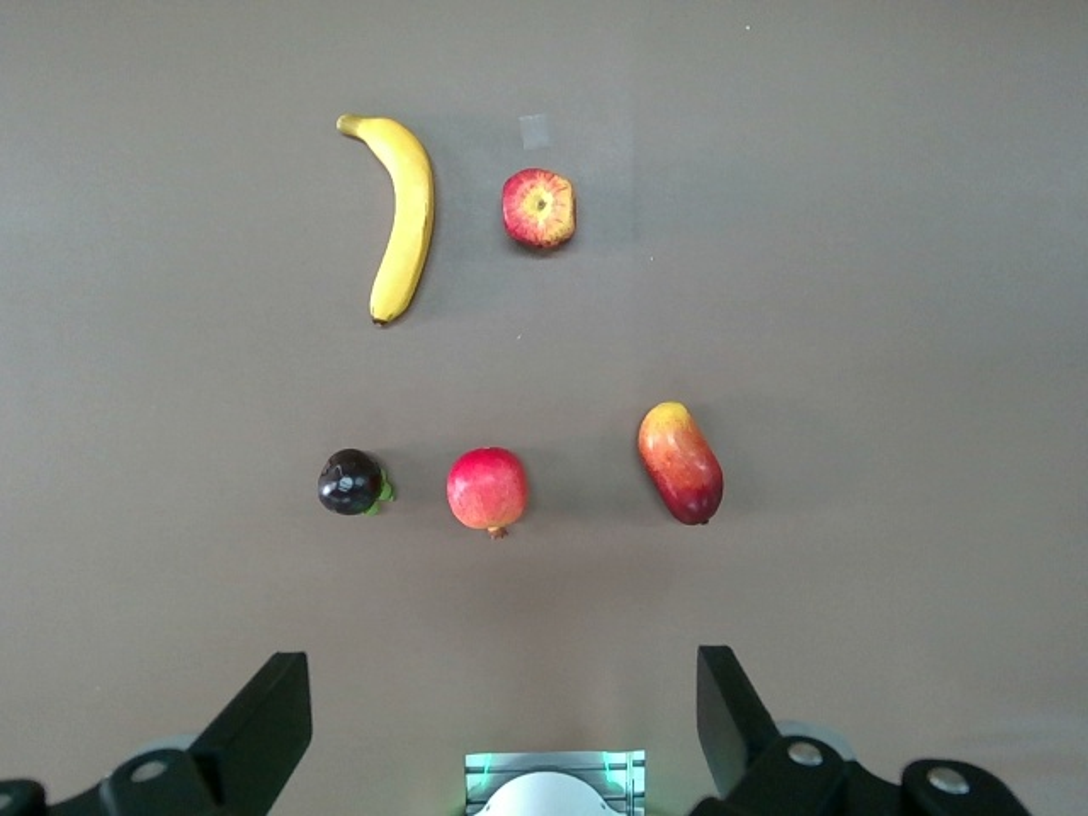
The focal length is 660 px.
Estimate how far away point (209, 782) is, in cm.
11.0
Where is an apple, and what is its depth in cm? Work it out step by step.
Position in the image: (538, 196)
Edge pixels: (538, 169), (538, 247)
Size in pixels = 247 - 169 = 78 px
Actual size ≈ 6.6 cm
Depth = focal length · actual size / size in pixels = 660 · 6.6 / 78 = 55.8 cm
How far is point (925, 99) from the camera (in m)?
0.605
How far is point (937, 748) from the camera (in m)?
0.715
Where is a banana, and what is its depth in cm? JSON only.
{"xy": [386, 136], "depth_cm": 58.9}
